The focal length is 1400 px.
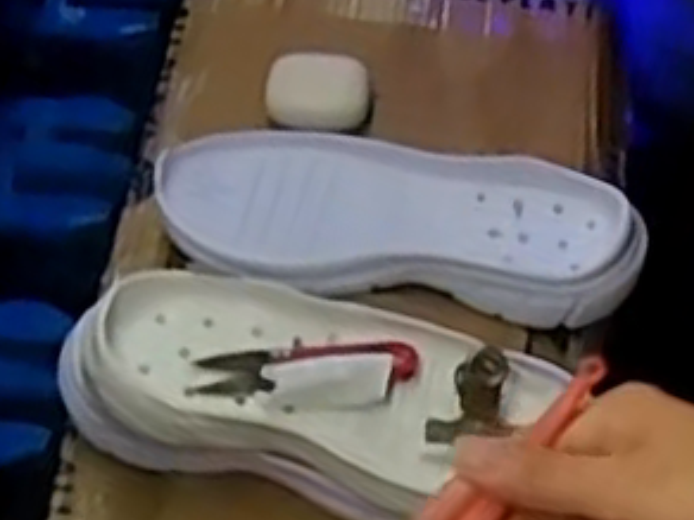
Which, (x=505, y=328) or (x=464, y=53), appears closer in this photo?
(x=505, y=328)

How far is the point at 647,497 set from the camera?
430 mm

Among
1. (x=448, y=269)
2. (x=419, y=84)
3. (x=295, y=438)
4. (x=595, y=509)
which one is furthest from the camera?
(x=419, y=84)

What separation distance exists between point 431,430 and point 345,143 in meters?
0.188

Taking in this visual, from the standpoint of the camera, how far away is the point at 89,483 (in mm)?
683

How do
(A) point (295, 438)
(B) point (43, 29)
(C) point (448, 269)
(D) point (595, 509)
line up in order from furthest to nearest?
(B) point (43, 29) → (C) point (448, 269) → (A) point (295, 438) → (D) point (595, 509)

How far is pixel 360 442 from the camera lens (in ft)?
2.066

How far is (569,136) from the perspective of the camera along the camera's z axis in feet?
2.583

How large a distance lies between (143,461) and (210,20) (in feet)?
0.943

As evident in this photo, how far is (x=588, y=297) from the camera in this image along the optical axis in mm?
691

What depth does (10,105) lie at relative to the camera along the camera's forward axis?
85.9 centimetres

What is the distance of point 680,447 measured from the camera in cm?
43.5

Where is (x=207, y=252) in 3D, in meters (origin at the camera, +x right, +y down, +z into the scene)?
(-0.071, -0.004, 0.718)

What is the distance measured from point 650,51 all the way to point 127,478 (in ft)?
1.655

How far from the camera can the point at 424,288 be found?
719 mm

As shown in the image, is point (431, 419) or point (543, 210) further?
point (543, 210)

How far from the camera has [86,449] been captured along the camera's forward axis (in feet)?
2.266

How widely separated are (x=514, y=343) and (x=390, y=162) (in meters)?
0.118

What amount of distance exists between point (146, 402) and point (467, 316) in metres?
0.180

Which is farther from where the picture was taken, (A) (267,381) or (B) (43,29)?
(B) (43,29)

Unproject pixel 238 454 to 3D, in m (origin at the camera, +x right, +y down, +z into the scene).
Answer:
(-0.049, 0.088, 0.639)

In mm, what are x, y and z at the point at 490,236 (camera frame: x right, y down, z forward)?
(75, -12, 727)

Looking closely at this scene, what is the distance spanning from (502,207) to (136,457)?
0.226 meters
